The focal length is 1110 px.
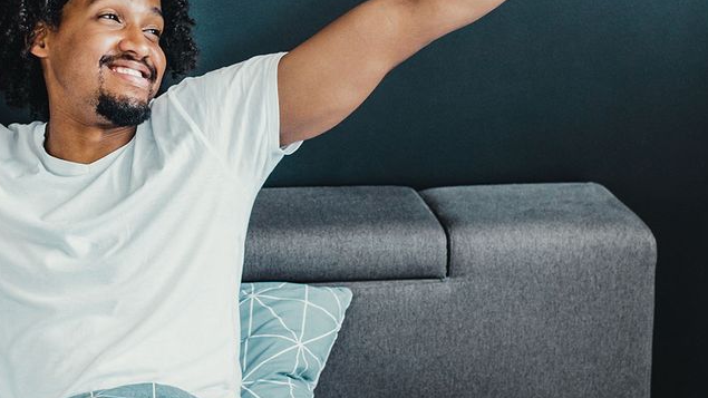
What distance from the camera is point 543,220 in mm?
2015

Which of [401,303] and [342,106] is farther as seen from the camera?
[401,303]

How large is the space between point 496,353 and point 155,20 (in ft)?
2.75

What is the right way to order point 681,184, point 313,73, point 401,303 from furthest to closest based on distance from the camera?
point 681,184, point 401,303, point 313,73

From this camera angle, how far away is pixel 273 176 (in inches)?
85.4

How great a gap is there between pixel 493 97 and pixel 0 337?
1050 mm

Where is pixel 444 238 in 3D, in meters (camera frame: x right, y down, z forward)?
(0.16, 0.07, 1.97)

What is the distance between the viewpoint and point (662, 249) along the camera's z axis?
2.35 meters

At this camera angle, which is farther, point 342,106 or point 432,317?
point 432,317

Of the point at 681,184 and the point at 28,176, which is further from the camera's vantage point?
the point at 681,184

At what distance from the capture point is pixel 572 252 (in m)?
2.00

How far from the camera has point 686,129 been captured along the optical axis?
2.29 metres

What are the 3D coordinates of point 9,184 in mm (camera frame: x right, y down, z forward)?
(-538, -22, 1698)

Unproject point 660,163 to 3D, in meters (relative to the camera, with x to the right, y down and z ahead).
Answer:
(0.61, -0.07, 2.30)

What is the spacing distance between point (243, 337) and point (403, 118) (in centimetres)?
59

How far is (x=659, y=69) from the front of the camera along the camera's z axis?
2.23 m

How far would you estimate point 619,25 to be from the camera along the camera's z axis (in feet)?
7.18

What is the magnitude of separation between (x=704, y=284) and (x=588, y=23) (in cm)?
61

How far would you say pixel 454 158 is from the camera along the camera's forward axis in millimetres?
2218

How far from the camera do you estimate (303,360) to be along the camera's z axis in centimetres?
183

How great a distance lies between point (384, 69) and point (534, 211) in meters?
0.53

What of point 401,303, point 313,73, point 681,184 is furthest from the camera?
point 681,184

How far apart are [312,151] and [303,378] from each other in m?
0.49
